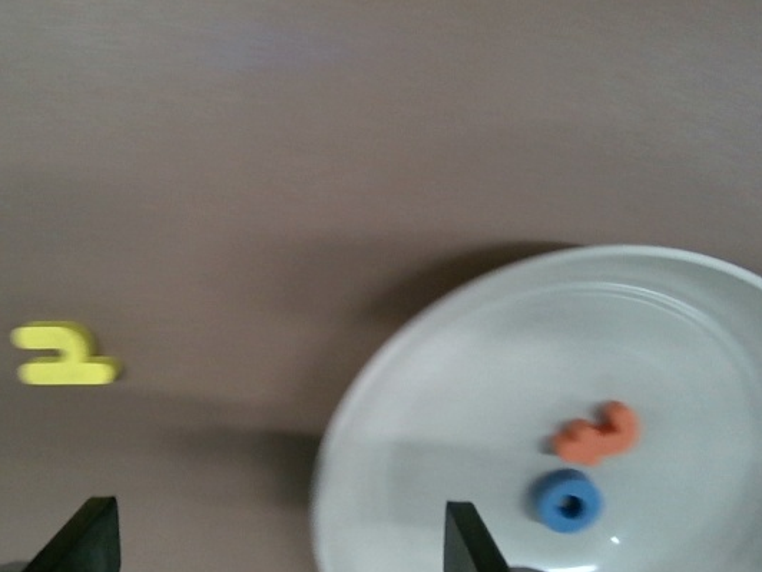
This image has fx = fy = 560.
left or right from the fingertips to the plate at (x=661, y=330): right
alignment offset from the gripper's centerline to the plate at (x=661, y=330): right: 133 millimeters, then up: 49 millimeters
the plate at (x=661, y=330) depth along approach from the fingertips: 39 millimeters
